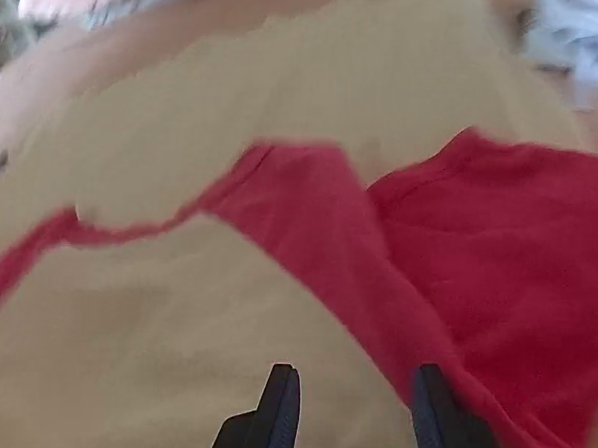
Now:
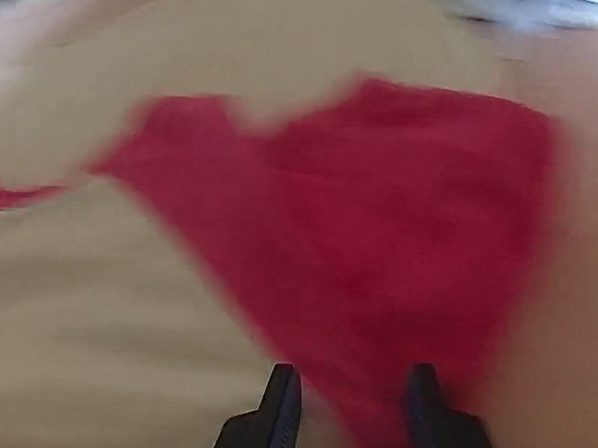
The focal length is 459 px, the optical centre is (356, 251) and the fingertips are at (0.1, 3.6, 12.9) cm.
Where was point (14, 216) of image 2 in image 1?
[107, 252]
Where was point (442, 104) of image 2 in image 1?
[539, 159]
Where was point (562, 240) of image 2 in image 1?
out of view
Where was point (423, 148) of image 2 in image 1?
[527, 203]
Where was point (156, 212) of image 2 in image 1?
[261, 253]
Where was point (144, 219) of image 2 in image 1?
[249, 259]
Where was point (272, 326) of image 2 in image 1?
[384, 362]
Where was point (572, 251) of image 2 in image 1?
out of view
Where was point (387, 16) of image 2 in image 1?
[464, 64]
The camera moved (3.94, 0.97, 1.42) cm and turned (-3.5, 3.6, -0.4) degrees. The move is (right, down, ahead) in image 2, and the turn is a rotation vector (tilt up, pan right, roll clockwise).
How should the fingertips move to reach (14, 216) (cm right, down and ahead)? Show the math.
Match in image 1: (107, 252)
Lens distortion: too large to triangulate
Depth by eye ≈ 22.6 cm
Right of the camera ≈ -21.3 cm
Down from the camera ≈ -2.2 cm
Offset = (right, down, depth) - fingertips = (-21.3, -2.2, 22.6) - (0.1, 3.6, 12.9) = (-21.4, -5.8, 9.7) cm
Between the fingers? no
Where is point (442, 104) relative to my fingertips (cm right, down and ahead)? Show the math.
Match in image 1: (539, 159)
Lens distortion: too large to triangulate
Depth by eye ≈ 20.3 cm
Right of the camera ≈ 4.0 cm
Down from the camera ≈ -6.8 cm
Offset = (right, down, depth) - fingertips = (4.0, -6.8, 20.3) - (0.1, 3.6, 12.9) = (3.9, -10.4, 7.4) cm
Between the fingers? no
